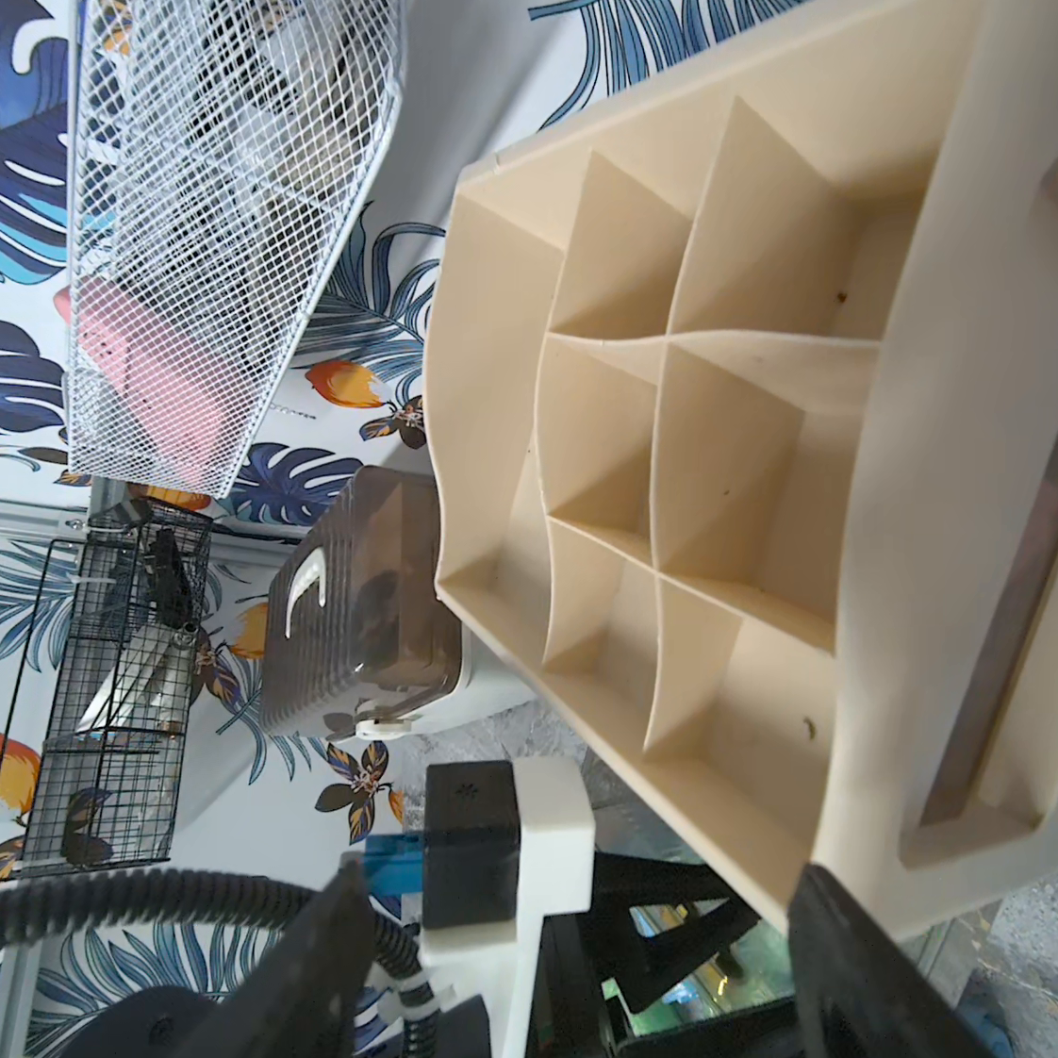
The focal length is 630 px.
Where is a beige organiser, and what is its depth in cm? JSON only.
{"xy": [873, 455], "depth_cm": 9.6}
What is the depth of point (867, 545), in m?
0.100
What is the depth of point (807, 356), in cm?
11.7
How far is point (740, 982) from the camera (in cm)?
28.9
